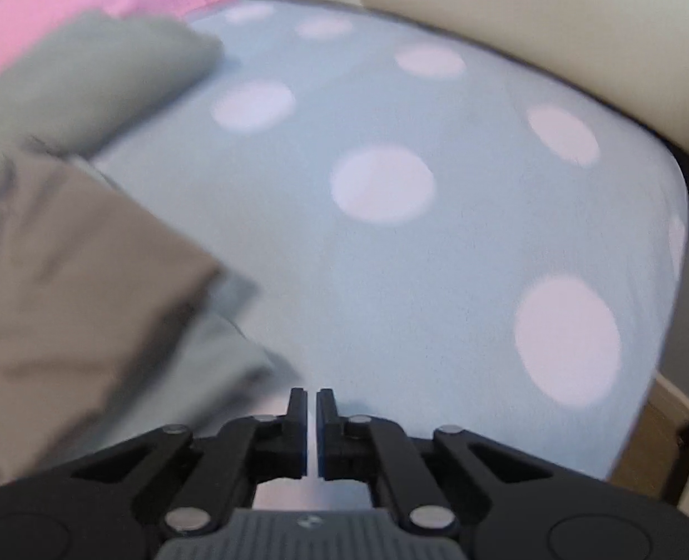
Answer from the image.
Depth check: which is nearer the camera, point (369, 124) or point (439, 383)? Reply in plain English. Between point (369, 124) and point (439, 383), the one closer to the camera is point (439, 383).
Tell me the distance from the camera to point (431, 98). Roughly is fine. Reply in plain English. Point (431, 98) has a depth from the camera of 33 cm.
Point (596, 70) vs point (4, 421): is the first one nearer the camera? Reply YES or NO. NO
What's the z-distance of point (602, 363) from the camera? Roughly is fine. Reply in plain English. Measured from the camera, point (602, 363) is 20 cm away.
how far away is point (138, 269) from the camera in this shot
Roughly is fine. Reply in plain English. The camera sees point (138, 269) at a depth of 19 cm.
how far away is point (138, 269) from point (602, 363)
Roughly is fine. Reply in plain English. The actual distance between point (602, 363) and point (138, 269) is close to 26 cm.
Next, the distance between point (431, 98) and point (439, 383). Roughly is fine. Reply in plain English. Point (431, 98) and point (439, 383) sit about 25 cm from each other.
